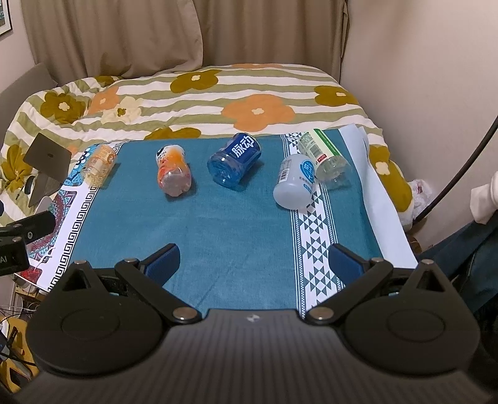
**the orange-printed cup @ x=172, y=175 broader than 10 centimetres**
No

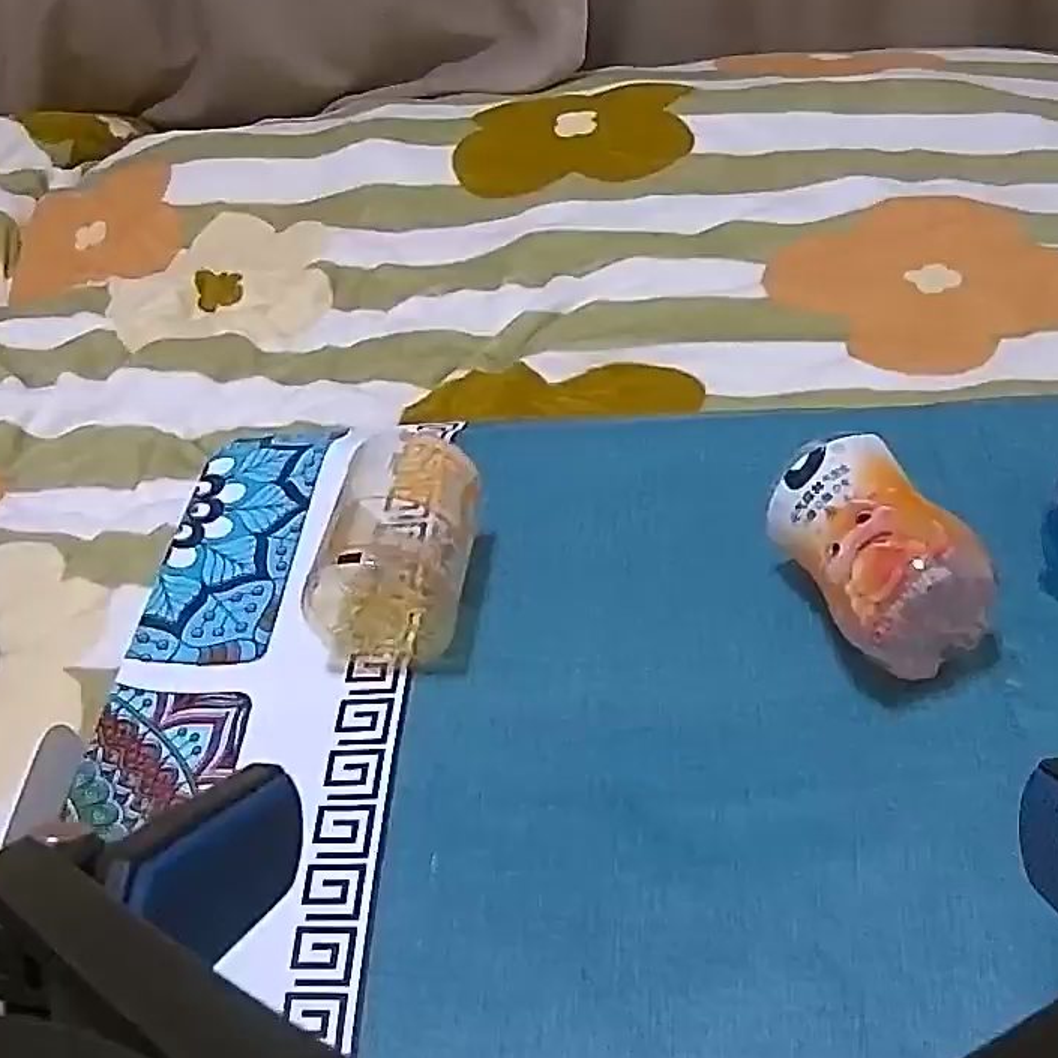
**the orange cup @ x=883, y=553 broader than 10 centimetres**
No

